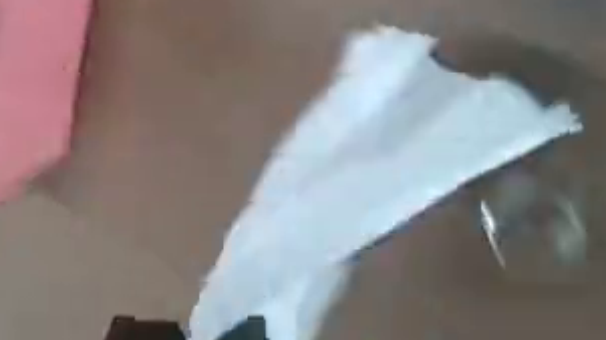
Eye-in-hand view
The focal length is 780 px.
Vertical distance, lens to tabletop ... 14.6 in
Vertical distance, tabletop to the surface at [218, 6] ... 0.0 in
